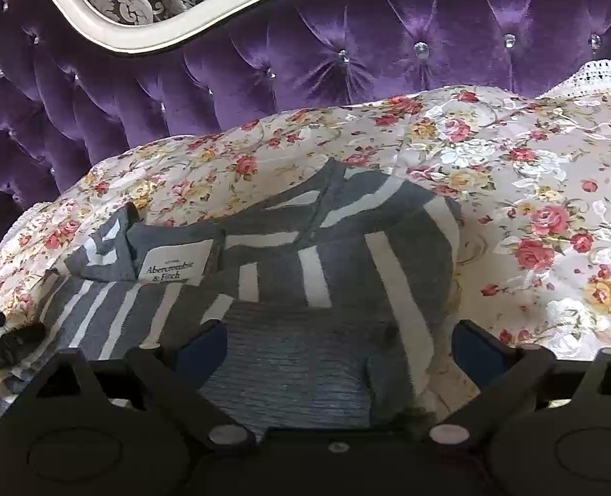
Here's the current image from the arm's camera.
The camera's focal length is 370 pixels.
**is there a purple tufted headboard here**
yes

